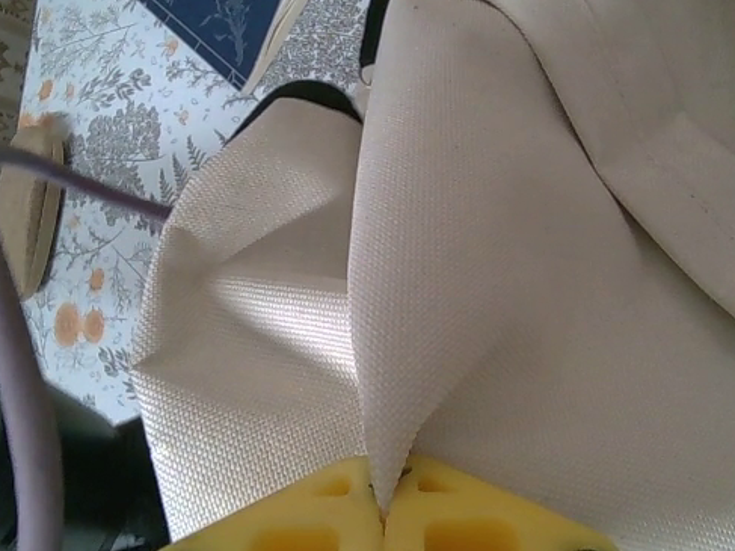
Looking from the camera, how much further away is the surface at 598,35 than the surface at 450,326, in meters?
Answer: 0.069
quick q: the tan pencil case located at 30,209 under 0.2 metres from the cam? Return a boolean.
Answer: False
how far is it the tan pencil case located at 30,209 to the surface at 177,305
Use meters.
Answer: 0.490
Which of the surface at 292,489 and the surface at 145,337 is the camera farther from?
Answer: surface at 145,337
